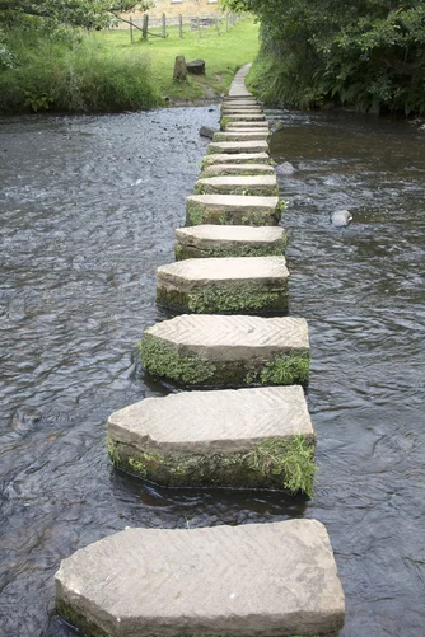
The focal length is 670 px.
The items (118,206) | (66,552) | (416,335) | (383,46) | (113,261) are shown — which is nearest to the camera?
(66,552)

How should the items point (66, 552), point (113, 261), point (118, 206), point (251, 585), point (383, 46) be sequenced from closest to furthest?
point (251, 585) < point (66, 552) < point (113, 261) < point (118, 206) < point (383, 46)

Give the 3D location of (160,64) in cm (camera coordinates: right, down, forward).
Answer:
(-188, -930, 2398)

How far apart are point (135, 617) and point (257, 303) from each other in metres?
3.17

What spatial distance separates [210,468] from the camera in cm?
326

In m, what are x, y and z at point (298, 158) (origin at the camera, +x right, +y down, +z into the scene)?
(1.52, -2.84, 11.71)

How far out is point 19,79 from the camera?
18122mm

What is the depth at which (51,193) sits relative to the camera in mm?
9387

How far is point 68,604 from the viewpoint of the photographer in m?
2.50

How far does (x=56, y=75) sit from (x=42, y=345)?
1514cm

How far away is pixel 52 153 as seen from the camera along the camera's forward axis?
12344mm

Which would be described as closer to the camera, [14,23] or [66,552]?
[66,552]

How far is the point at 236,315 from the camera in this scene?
4565 mm

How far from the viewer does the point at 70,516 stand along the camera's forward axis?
3.10 meters

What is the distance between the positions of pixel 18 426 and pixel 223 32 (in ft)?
134

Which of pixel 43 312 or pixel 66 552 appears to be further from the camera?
pixel 43 312

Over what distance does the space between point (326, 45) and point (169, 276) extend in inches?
465

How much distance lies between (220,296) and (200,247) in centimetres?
102

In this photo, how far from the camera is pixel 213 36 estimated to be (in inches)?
1510

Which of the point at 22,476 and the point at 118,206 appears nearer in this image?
the point at 22,476

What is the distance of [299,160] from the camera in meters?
11.5

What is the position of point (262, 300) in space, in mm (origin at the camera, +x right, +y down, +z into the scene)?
(392, -140, 5212)

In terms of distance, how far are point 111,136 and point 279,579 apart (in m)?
13.0
